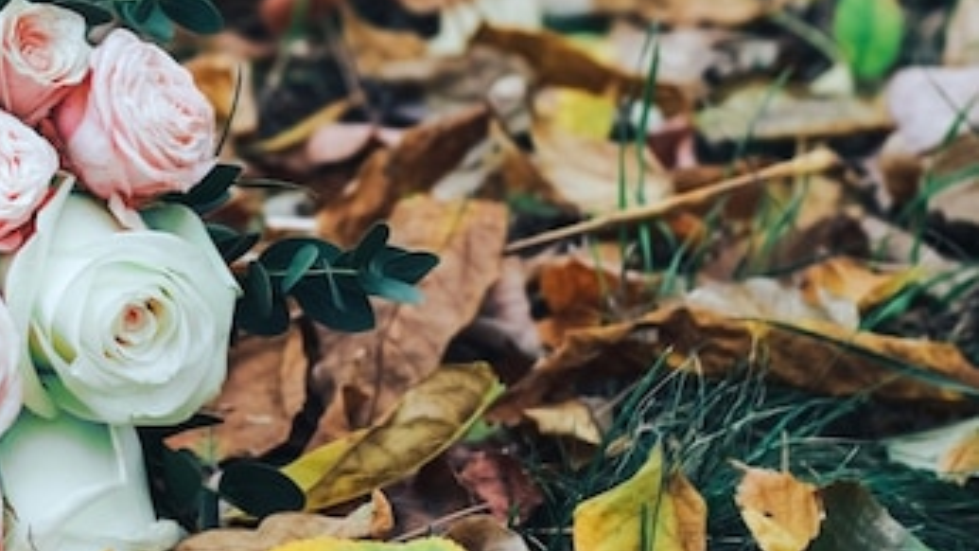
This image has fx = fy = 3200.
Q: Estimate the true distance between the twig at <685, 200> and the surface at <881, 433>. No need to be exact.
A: About 11 cm
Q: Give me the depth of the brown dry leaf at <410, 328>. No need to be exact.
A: About 101 cm
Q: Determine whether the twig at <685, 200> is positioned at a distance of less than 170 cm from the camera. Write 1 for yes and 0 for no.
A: 1
